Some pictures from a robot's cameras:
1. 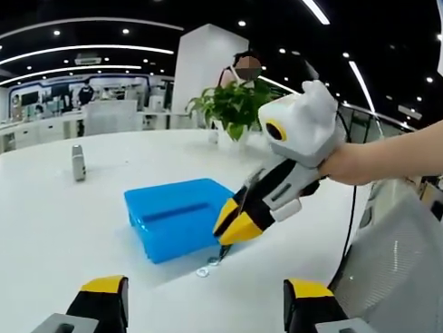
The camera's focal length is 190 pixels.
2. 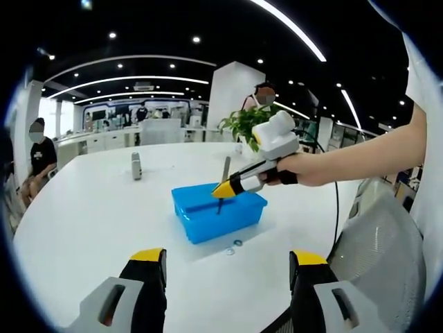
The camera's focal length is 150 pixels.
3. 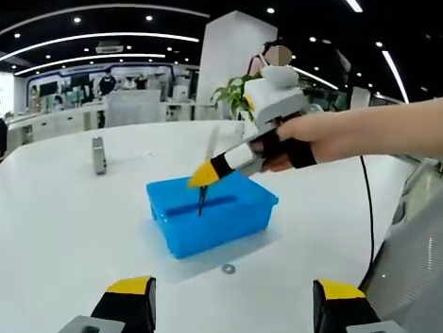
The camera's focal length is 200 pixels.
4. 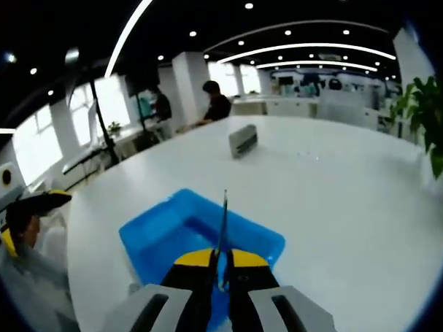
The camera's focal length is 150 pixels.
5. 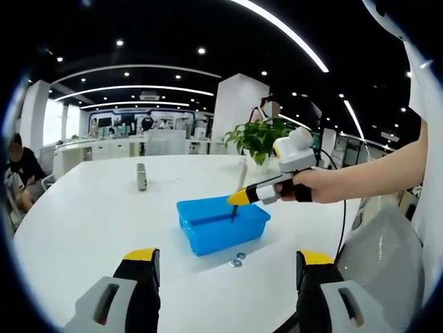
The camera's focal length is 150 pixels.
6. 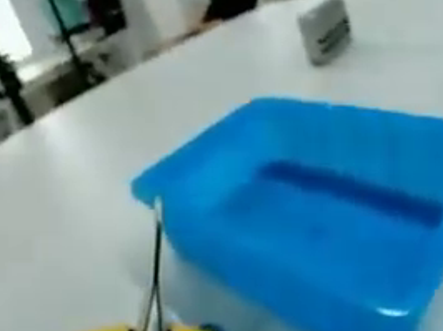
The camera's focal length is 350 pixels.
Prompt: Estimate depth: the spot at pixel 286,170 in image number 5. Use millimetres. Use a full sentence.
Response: The range from the camera to the spot at pixel 286,170 in image number 5 is 242 mm.

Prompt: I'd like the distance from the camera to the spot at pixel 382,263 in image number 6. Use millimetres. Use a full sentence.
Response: Measured from the camera, the spot at pixel 382,263 in image number 6 is 165 mm away.

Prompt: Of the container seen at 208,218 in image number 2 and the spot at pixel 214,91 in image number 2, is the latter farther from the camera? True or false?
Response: True.

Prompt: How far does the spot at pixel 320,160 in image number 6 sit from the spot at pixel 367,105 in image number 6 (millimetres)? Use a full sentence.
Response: The real-world distance between the spot at pixel 367,105 in image number 6 and the spot at pixel 320,160 in image number 6 is approximately 121 mm.

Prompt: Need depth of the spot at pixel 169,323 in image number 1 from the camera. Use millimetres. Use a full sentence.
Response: The camera is separated from the spot at pixel 169,323 in image number 1 by 136 mm.

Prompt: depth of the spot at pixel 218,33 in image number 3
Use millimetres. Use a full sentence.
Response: The spot at pixel 218,33 in image number 3 is at a depth of 2851 mm.

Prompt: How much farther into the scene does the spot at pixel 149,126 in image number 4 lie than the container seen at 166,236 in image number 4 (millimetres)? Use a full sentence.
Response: The additional distance from the camera to the spot at pixel 149,126 in image number 4, beyond the container seen at 166,236 in image number 4, is 1751 mm.

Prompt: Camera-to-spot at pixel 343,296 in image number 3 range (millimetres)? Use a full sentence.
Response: The depth at the spot at pixel 343,296 in image number 3 is 70 mm.

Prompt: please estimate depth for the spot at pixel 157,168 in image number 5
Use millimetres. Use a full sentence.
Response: The z-distance from the camera to the spot at pixel 157,168 in image number 5 is 684 mm.

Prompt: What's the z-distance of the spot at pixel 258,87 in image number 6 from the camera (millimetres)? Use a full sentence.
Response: The depth at the spot at pixel 258,87 in image number 6 is 439 mm.

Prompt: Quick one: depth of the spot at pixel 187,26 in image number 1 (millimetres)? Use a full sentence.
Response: The camera sees the spot at pixel 187,26 in image number 1 at a depth of 2908 mm.

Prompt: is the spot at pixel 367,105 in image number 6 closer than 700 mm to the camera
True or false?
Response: True.

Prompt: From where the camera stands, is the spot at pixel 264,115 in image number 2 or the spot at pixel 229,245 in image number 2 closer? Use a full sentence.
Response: Depth-wise, of the spot at pixel 264,115 in image number 2 and the spot at pixel 229,245 in image number 2, the nearer is the spot at pixel 229,245 in image number 2.

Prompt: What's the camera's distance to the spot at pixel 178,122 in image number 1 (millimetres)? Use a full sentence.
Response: The spot at pixel 178,122 in image number 1 appears at a camera distance of 3229 mm.

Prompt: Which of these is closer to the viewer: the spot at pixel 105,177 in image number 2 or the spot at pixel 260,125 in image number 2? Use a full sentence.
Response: Comparing the spot at pixel 105,177 in image number 2 and the spot at pixel 260,125 in image number 2, the smaller distance from the camera belongs to the spot at pixel 260,125 in image number 2.

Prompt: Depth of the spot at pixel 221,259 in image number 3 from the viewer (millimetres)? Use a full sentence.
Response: Along the camera's viewing axis, the spot at pixel 221,259 in image number 3 is 231 mm out.

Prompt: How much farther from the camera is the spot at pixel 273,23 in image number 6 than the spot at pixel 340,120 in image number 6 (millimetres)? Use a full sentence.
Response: Along the optical axis, the spot at pixel 273,23 in image number 6 is offset behind the spot at pixel 340,120 in image number 6 by 565 mm.

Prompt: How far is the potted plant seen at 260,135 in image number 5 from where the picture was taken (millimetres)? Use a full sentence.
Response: The potted plant seen at 260,135 in image number 5 lies at roughly 703 mm from the camera.

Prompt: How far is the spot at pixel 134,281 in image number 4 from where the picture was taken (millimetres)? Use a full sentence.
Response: Measured from the camera, the spot at pixel 134,281 in image number 4 is 136 mm away.

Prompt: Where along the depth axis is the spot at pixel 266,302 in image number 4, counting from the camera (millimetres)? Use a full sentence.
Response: The spot at pixel 266,302 in image number 4 lies at roughly 43 mm from the camera.

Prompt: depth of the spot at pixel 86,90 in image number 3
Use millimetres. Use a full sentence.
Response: Along the camera's viewing axis, the spot at pixel 86,90 in image number 3 is 3849 mm out.

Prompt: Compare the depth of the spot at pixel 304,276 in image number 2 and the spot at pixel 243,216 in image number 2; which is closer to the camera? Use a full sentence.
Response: Of the spot at pixel 304,276 in image number 2 and the spot at pixel 243,216 in image number 2, the camera is closer to the spot at pixel 304,276 in image number 2.

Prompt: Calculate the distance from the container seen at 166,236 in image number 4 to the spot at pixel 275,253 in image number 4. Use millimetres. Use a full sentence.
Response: The distance of the container seen at 166,236 in image number 4 from the spot at pixel 275,253 in image number 4 is about 166 mm.

